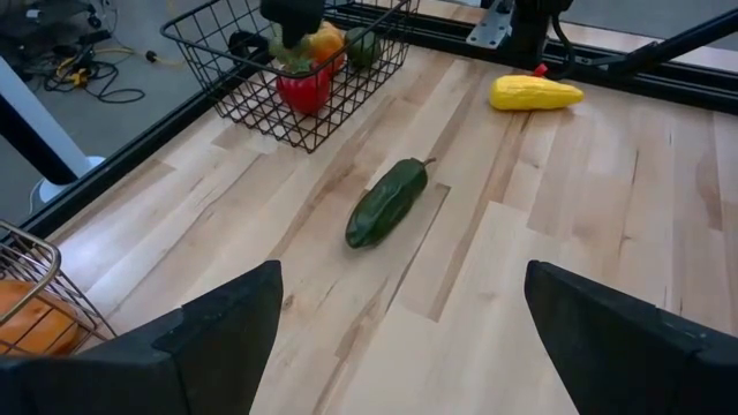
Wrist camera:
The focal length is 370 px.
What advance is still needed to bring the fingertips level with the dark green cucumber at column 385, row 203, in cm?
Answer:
about 25.3 cm
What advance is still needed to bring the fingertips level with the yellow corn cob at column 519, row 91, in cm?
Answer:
about 40.9 cm
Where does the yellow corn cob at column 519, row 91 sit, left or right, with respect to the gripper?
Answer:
right
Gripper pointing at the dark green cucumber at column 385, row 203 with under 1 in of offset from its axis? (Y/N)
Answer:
N
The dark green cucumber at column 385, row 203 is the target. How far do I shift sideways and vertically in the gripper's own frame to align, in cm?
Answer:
right by 0.2 cm, down by 6.4 cm
